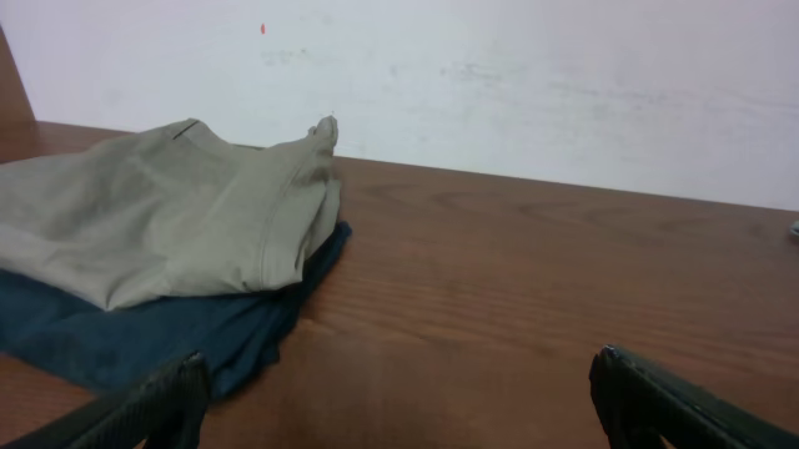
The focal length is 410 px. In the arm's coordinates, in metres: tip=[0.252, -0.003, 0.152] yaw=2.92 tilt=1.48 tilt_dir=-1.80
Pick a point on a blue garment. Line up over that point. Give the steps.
Blue garment: pixel (151, 329)
Going straight down, the gripper lands: below the picture
Gap right in the picture ≈ -0.139 m
Gap up in the picture ≈ 0.114 m
Picture right, in the arm's axes = (cos(yaw), sin(yaw)) = (cos(2.92), sin(2.92)) = (-0.976, 0.220)
Picture up, in the arm's axes = (-sin(yaw), cos(yaw)) = (-0.220, -0.976)
Move = gap right * picture right + gap up * picture up = -0.139 * (-0.976, 0.220) + 0.114 * (-0.220, -0.976) = (0.111, -0.142) m
New position = tip + move = (0.252, -0.003) + (0.111, -0.142) = (0.363, -0.145) m
Distance to move = sqrt(0.111^2 + (-0.142)^2) = 0.180 m
Lined up before moving (within 0.02 m)? 0.180 >= 0.02, so no
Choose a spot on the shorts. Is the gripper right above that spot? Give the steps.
Shorts: pixel (151, 212)
Going straight down, the gripper lands: below the picture
Gap right in the picture ≈ -0.189 m
Gap up in the picture ≈ 0.216 m
Picture right, in the arm's axes = (cos(yaw), sin(yaw)) = (cos(2.92), sin(2.92)) = (-0.976, 0.220)
Picture up, in the arm's axes = (-sin(yaw), cos(yaw)) = (-0.220, -0.976)
Move = gap right * picture right + gap up * picture up = -0.189 * (-0.976, 0.220) + 0.216 * (-0.220, -0.976) = (0.137, -0.252) m
New position = tip + move = (0.252, -0.003) + (0.137, -0.252) = (0.389, -0.255) m
Distance to move = sqrt(0.137^2 + (-0.252)^2) = 0.287 m
Lined up (within 0.02 m)? 0.287 >= 0.02, so no
